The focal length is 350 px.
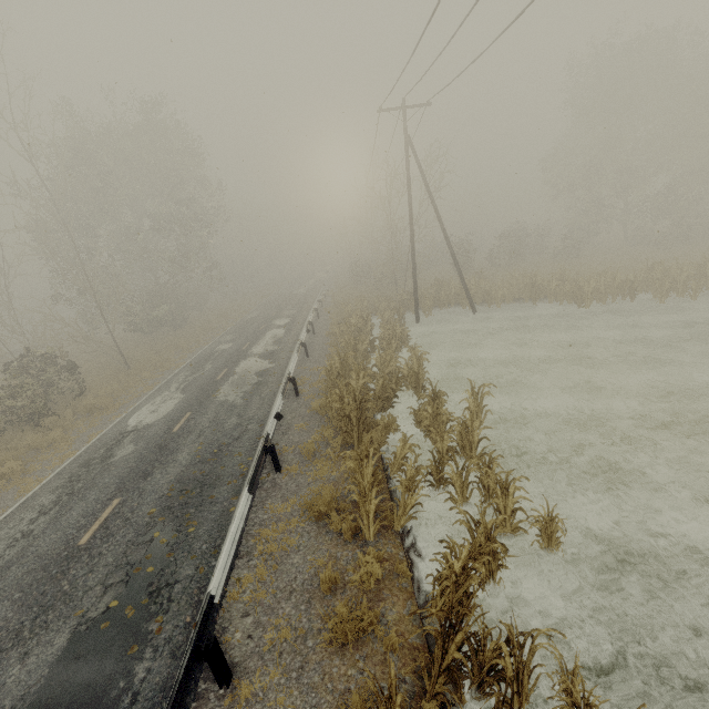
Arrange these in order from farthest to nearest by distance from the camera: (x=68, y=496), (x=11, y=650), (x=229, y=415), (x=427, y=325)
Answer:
1. (x=427, y=325)
2. (x=229, y=415)
3. (x=68, y=496)
4. (x=11, y=650)

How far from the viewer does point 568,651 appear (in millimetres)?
5383

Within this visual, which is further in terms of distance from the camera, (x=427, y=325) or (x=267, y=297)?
(x=267, y=297)

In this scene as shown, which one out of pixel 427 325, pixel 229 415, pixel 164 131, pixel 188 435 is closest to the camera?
pixel 188 435

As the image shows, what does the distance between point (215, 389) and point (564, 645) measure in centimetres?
1505

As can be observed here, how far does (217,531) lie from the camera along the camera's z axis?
8.04 m

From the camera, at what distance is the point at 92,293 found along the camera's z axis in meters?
22.2

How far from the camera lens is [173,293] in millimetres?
34406

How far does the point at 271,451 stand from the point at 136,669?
4962 mm

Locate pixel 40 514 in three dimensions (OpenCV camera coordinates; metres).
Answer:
(-8.64, 4.40, 9.75)

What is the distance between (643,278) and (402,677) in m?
23.6

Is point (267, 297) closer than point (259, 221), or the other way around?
point (267, 297)

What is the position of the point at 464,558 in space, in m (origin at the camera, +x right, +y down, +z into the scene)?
(1.76, 3.27, 5.66)

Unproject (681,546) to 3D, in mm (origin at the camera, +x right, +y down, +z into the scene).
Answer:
(6121, 3594, 6629)

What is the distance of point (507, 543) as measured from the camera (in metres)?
7.32

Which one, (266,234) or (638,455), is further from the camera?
(266,234)

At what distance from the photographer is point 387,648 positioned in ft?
17.4

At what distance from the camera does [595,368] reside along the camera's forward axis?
13.7 meters

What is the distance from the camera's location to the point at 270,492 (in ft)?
30.3

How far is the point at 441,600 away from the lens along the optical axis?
575cm

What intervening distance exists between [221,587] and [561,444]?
9088 millimetres
